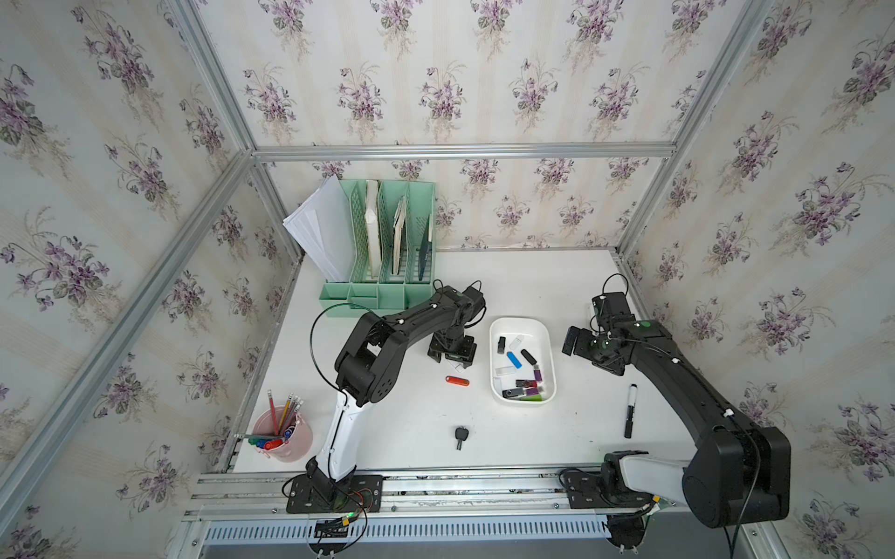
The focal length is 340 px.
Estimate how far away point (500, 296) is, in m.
1.105
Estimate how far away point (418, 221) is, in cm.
116.6
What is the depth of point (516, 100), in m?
0.898
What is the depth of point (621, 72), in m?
0.851
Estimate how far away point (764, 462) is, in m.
0.430
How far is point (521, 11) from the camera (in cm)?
75.5
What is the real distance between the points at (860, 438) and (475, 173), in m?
0.984
